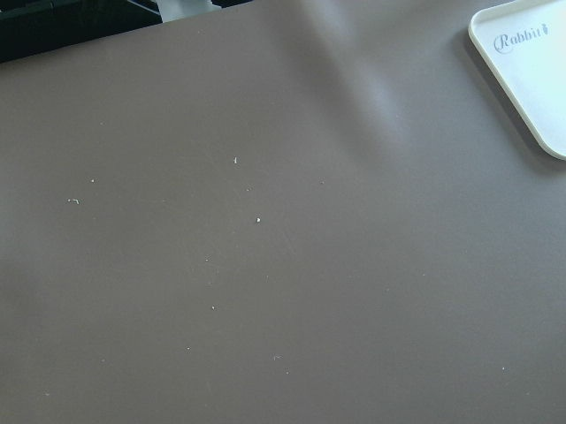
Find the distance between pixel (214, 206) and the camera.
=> 421 mm.
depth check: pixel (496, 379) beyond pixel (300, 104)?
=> Nope.
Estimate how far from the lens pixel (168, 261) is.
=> 399 mm.
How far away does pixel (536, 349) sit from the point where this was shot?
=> 396 mm.
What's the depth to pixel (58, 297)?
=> 381 mm.
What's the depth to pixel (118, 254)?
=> 398 mm.
